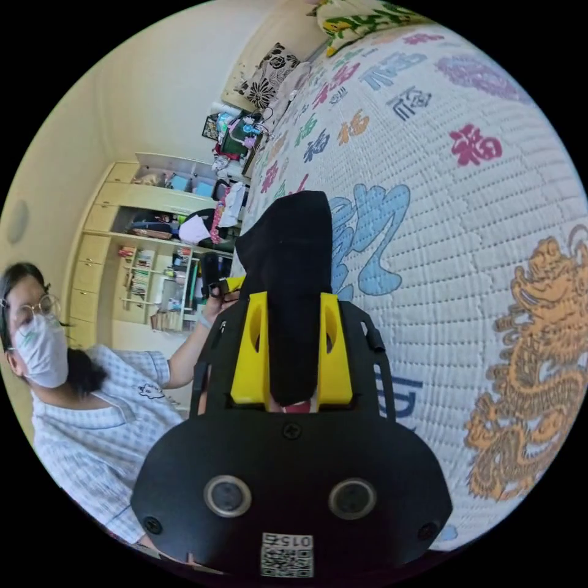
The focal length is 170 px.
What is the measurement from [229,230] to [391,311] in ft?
5.260

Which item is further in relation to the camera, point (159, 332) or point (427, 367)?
point (159, 332)

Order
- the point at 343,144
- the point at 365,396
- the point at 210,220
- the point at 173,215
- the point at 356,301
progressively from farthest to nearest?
1. the point at 173,215
2. the point at 210,220
3. the point at 343,144
4. the point at 356,301
5. the point at 365,396

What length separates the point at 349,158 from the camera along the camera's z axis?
171 millimetres

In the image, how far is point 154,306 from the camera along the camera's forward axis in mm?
2218

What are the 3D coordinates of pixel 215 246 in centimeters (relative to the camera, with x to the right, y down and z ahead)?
(-109.0, -71.2, 225.0)

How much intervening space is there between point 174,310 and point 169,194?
171.9 cm

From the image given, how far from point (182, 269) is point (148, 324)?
3.455 feet

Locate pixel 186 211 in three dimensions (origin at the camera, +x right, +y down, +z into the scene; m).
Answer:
(-1.543, -1.235, 2.049)

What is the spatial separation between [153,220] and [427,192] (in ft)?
9.955

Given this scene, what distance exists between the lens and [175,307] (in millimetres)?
2154

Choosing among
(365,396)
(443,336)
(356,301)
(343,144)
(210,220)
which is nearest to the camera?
(365,396)

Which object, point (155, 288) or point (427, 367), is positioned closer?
point (427, 367)

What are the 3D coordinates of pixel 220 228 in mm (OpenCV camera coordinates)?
(-638, -598, 1375)

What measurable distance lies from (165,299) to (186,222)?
1313mm

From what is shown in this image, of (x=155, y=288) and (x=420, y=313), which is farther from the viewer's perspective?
(x=155, y=288)

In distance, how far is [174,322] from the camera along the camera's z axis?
1.955 metres

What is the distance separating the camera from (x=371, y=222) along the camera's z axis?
0.140 meters

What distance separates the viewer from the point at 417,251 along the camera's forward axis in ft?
0.331

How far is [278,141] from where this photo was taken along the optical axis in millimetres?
565

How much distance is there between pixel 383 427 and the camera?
0.139 ft

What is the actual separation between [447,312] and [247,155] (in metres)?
2.224

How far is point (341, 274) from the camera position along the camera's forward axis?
16.8 cm
